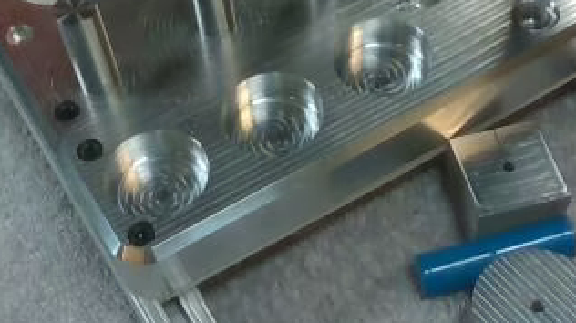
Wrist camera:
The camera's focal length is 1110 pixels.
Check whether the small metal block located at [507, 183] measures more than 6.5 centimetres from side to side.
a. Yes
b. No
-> b
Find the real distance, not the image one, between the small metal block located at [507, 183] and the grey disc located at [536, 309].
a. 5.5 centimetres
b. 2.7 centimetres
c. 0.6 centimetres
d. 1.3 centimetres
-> a
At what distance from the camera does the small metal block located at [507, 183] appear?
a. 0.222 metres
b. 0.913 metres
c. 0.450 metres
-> c
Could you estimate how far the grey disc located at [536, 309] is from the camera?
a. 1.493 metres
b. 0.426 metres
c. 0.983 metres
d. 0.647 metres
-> b
